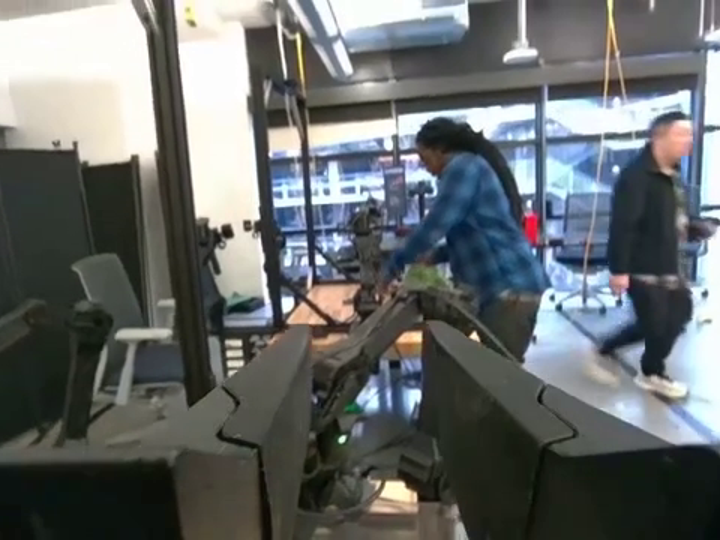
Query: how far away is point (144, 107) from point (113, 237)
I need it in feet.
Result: Approx. 3.5 feet
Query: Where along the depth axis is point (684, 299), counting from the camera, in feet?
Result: Approx. 9.9 feet
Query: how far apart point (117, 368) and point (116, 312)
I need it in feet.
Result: Approx. 0.9 feet
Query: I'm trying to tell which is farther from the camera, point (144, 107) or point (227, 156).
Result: Point (227, 156)
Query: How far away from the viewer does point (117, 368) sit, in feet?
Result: Approx. 7.8 feet
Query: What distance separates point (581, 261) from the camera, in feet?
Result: Approx. 16.0 feet
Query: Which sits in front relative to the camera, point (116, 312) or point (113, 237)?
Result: Point (116, 312)
